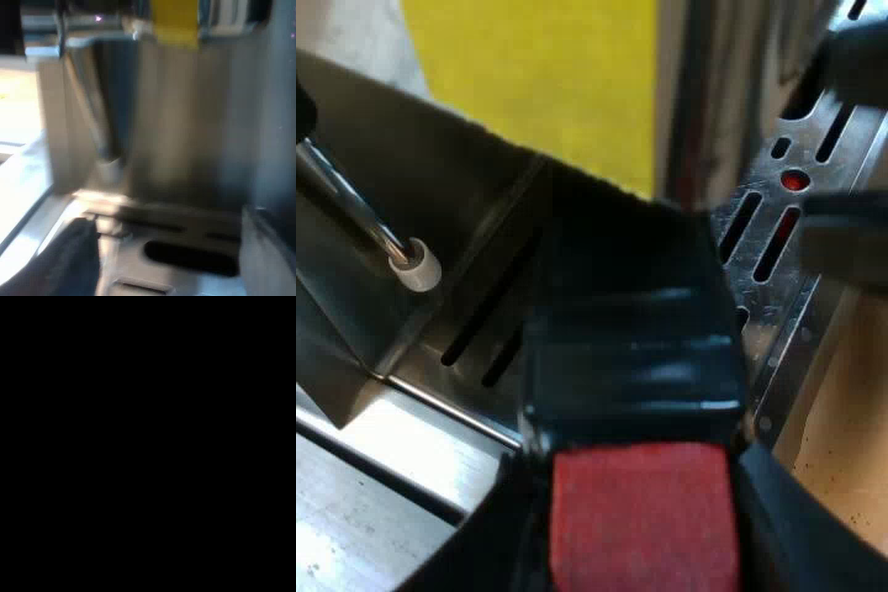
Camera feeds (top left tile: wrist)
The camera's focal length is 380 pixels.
additional distance the point at (x=85, y=188) beyond the point at (x=17, y=259) (centimeters) = 5.6
the point at (x=83, y=178) camera distance (centimeters) = 26.6
camera-to-point at (x=130, y=50) distance (centimeters) = 21.3
the point at (x=184, y=215) camera range (centimeters) = 24.0
distance camera to the point at (x=248, y=198) (centimeters) = 23.6
the point at (x=26, y=162) depth value (centimeters) = 30.6
